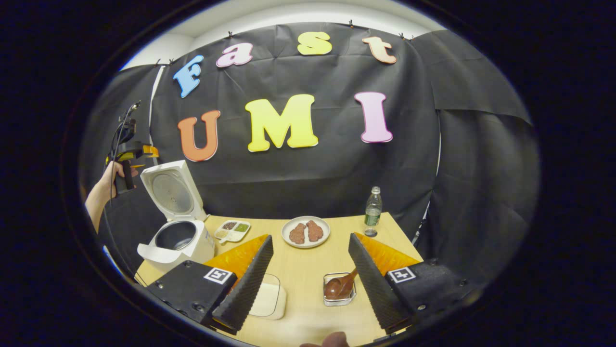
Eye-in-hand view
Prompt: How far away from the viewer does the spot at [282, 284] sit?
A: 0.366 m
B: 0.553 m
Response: A: 0.366 m

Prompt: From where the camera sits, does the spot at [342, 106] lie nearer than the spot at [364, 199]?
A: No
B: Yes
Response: B: Yes

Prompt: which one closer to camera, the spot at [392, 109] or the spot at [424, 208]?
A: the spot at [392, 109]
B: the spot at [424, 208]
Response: A: the spot at [392, 109]

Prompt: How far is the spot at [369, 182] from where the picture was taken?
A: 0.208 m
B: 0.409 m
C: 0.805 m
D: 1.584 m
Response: C: 0.805 m

